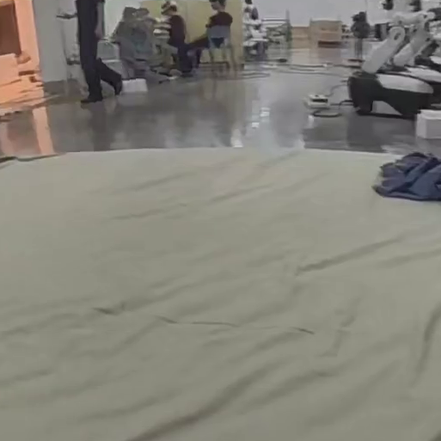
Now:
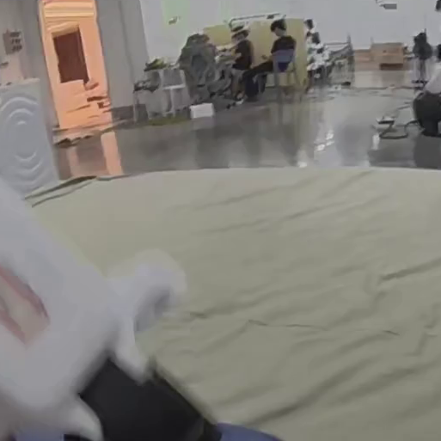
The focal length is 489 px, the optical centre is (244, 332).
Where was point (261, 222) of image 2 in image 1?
[180, 207]
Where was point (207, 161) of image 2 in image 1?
[136, 139]
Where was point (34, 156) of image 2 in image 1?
out of view
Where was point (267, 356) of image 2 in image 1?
[175, 356]
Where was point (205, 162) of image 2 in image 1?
[134, 140]
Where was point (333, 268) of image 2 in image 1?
[251, 258]
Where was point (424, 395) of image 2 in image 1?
[338, 399]
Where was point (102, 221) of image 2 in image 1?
[18, 206]
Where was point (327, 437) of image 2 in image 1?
out of view
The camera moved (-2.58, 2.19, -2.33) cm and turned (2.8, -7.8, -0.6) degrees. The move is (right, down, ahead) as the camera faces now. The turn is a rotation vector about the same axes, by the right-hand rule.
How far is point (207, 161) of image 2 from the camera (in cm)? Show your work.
Match in image 1: (136, 139)
Lens distortion: too large to triangulate
Estimated depth ≈ 376.7 cm
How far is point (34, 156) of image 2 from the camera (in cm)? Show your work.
Match in image 1: out of view, so can't triangulate
Estimated depth ≈ 293.2 cm
